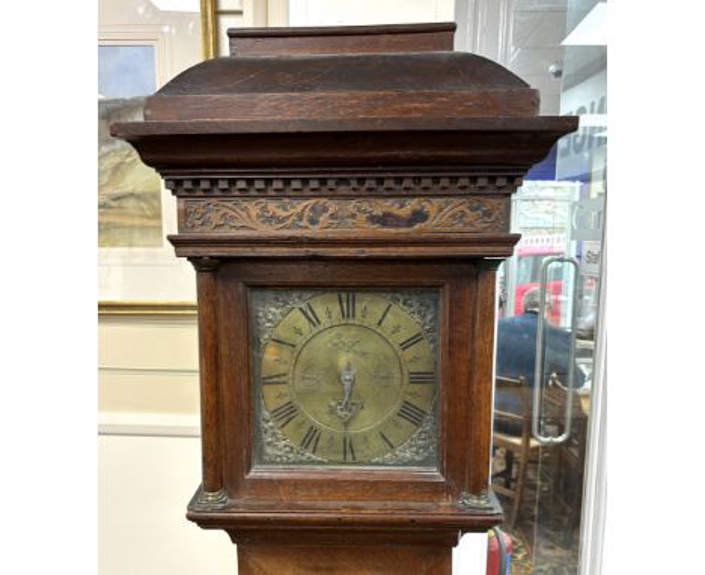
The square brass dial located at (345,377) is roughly 25.3 cm across.
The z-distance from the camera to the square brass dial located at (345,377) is 85.9 cm.
